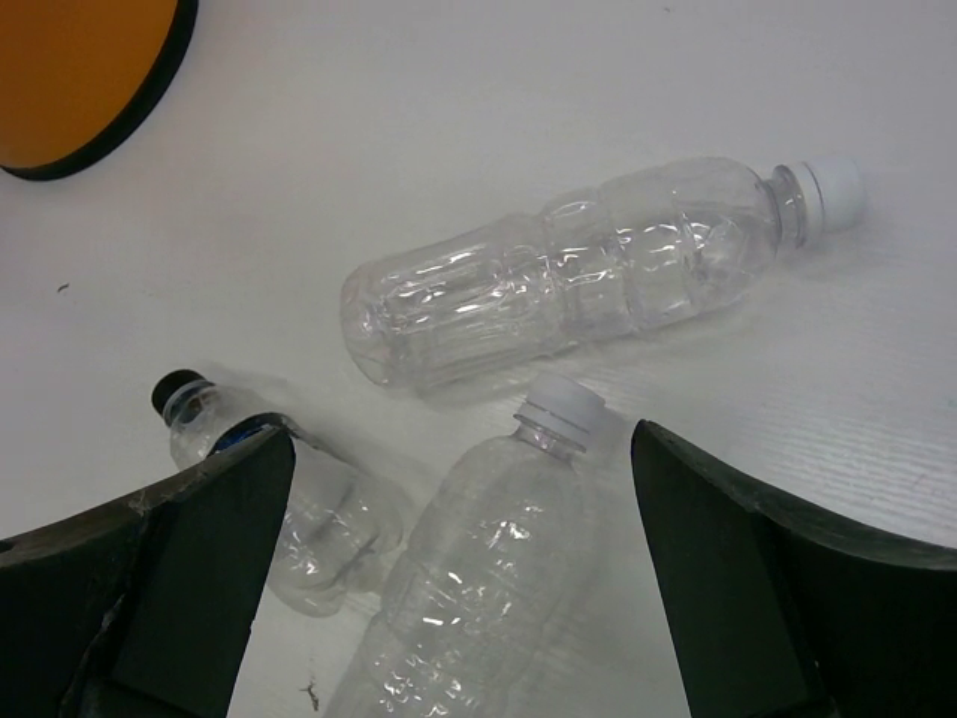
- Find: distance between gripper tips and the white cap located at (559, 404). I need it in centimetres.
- The fingertips are 8.6 centimetres from the white cap located at (559, 404).
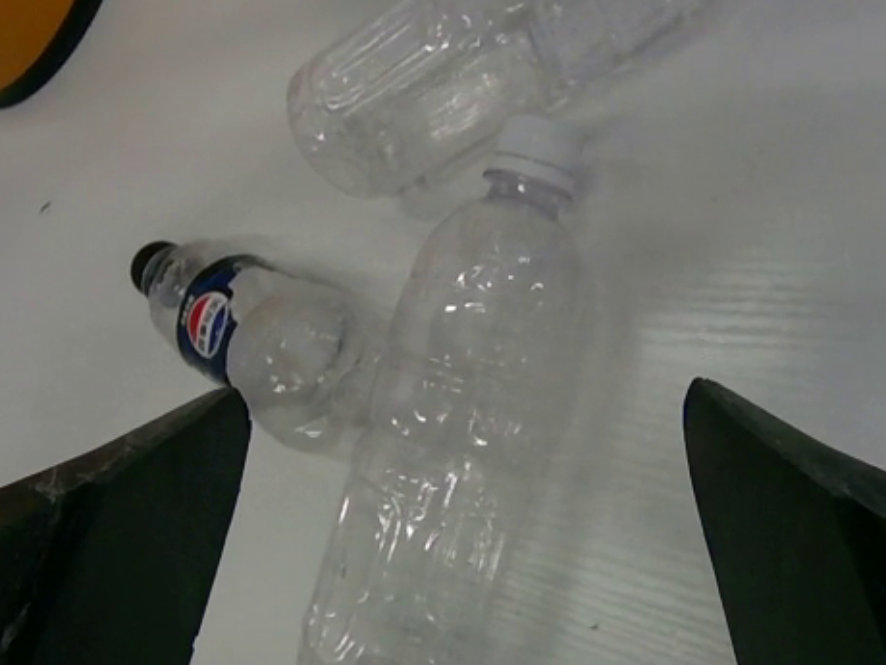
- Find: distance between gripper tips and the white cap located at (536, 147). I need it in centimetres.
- The fingertips are 12.7 centimetres from the white cap located at (536, 147).
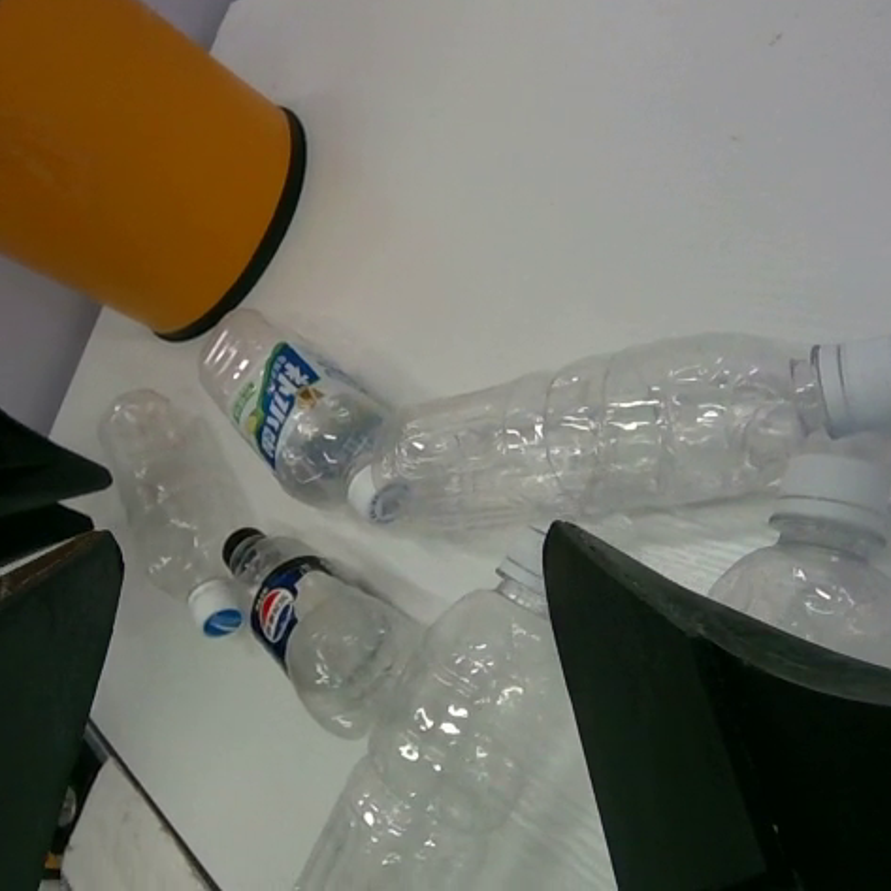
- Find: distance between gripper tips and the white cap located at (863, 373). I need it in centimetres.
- The fingertips are 18.9 centimetres from the white cap located at (863, 373).
